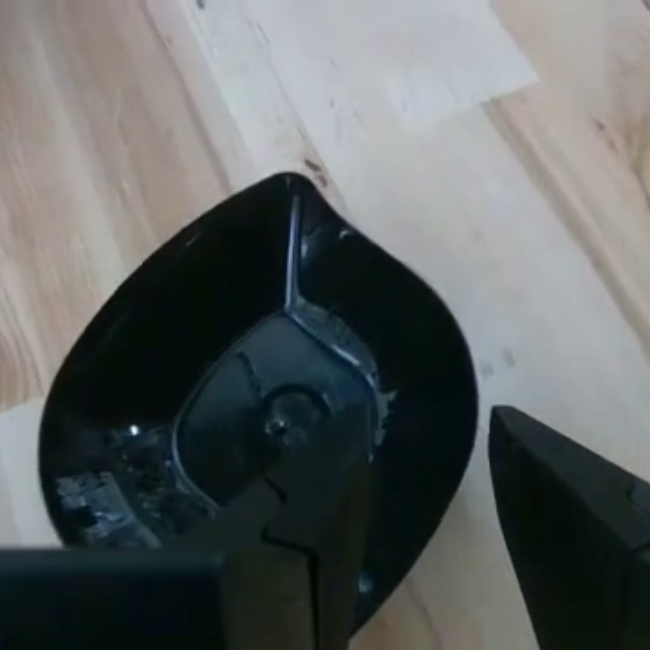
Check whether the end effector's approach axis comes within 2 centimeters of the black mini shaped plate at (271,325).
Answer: No
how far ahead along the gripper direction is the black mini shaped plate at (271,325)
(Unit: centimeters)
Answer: Still 3.5 centimeters.
